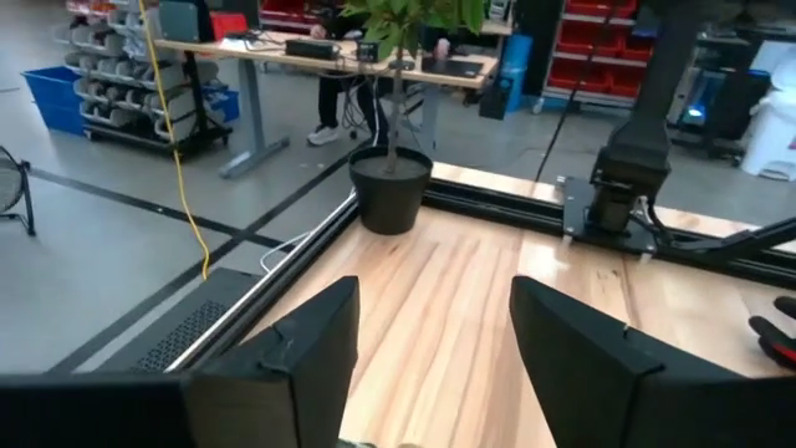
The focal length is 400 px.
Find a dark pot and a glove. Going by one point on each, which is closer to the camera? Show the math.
Dark pot: at (388, 192), depth ≈ 53.9 cm
Glove: at (772, 335), depth ≈ 41.9 cm
Depths: 41.9 < 53.9
Closer to the camera: glove
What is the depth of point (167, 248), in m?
1.90
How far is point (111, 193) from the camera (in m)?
2.29
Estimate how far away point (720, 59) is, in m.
3.22
